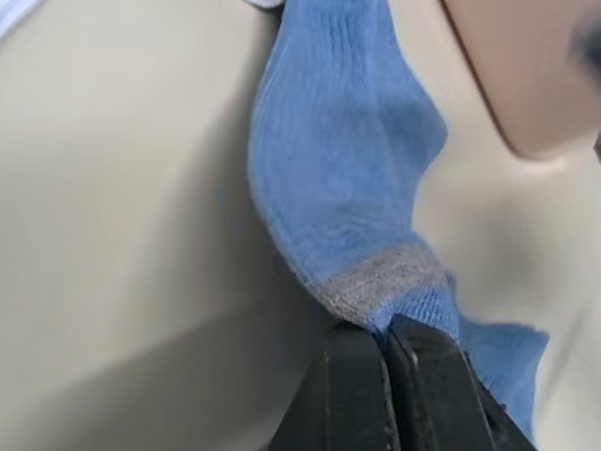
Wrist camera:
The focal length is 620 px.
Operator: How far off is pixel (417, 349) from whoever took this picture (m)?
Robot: approximately 0.077 m
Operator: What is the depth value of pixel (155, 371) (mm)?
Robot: approximately 110 mm
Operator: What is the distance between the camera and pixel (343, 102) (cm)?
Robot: approximately 18.6 cm
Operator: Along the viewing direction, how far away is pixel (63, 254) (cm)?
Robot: approximately 10.7 cm
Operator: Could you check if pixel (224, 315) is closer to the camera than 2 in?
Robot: no
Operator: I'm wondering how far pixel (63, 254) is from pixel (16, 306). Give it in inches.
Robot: approximately 0.5 in
